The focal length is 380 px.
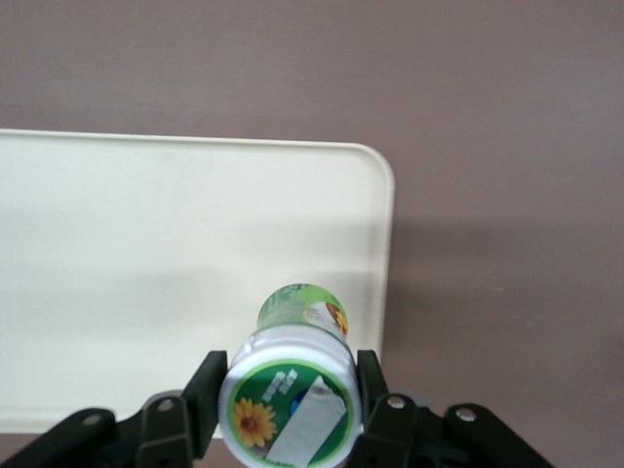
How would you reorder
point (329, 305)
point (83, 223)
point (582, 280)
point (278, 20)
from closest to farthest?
point (329, 305)
point (278, 20)
point (83, 223)
point (582, 280)

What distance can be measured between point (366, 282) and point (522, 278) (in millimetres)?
140

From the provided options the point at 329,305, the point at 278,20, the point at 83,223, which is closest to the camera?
the point at 329,305

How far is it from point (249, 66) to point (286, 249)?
0.489 feet

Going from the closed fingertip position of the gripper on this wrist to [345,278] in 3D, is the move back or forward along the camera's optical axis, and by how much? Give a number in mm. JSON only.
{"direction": "forward", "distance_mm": 171}

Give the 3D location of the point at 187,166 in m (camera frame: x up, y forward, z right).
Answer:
(0.056, 0.305, -0.105)

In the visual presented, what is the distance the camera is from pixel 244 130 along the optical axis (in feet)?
0.992

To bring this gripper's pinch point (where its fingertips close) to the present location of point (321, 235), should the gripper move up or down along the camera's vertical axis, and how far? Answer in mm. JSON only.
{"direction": "up", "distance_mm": 53}

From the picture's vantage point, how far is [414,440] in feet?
0.295

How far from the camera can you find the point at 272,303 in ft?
0.662

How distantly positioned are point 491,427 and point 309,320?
0.268 ft

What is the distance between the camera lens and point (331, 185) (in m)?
0.310

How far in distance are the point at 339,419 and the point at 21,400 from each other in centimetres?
36.0

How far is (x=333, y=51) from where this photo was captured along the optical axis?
0.292m

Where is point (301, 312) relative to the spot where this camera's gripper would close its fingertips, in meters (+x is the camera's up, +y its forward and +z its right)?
(0.018, 0.016, 0.003)

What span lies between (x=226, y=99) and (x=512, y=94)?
0.753 feet

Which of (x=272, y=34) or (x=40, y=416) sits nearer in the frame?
(x=272, y=34)

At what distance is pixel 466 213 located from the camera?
1.047 feet

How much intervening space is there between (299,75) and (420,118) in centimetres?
10.3

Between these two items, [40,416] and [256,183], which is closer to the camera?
[256,183]

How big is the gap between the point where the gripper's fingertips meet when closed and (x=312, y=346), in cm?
2.4

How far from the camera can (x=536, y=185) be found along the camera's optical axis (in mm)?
315

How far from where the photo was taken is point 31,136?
298 mm

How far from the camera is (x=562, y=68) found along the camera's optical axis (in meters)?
0.298

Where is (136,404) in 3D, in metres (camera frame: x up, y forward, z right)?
(-0.158, 0.347, -0.167)

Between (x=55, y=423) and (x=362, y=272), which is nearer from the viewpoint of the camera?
(x=362, y=272)

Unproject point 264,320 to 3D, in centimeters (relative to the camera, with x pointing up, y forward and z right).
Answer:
(-4.1, 18.1, -2.5)
